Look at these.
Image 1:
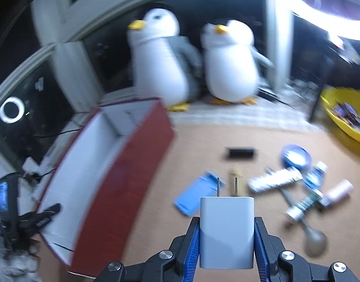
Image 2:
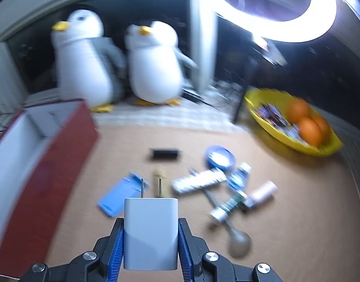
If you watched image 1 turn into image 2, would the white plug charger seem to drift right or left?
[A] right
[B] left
[B]
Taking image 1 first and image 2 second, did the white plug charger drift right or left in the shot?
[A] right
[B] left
[B]
